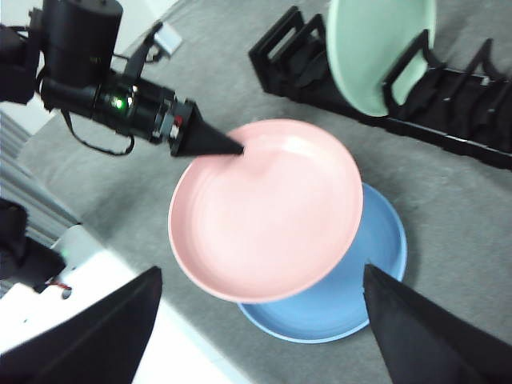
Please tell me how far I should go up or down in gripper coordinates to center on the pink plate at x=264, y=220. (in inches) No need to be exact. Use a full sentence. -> For the arm to point straight at the pink plate at x=264, y=220, its up/down shift in gripper coordinates is 4 inches down.
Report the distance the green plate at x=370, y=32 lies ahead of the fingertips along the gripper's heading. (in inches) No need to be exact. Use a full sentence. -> The approach-axis offset between the TCP and the green plate at x=370, y=32 is 15 inches.
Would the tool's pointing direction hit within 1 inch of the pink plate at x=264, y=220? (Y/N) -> N.
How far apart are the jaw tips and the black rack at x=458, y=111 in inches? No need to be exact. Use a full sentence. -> The gap from the gripper tips to the black rack is around 16 inches.
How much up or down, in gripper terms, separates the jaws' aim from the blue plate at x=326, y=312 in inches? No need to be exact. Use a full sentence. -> For the arm to point straight at the blue plate at x=326, y=312, its up/down shift in the gripper's own frame is 7 inches down.
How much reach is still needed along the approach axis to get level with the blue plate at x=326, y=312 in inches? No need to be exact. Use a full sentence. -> Along the gripper's pointing direction, the blue plate at x=326, y=312 lies ahead of the fingertips by 8 inches.
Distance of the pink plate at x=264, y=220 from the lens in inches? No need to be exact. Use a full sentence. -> The pink plate at x=264, y=220 is at a depth of 15 inches.
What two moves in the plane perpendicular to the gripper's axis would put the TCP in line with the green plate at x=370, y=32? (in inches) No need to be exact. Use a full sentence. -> To center the green plate at x=370, y=32 on the tool axis, the gripper moves 5 inches to the right and 4 inches up.
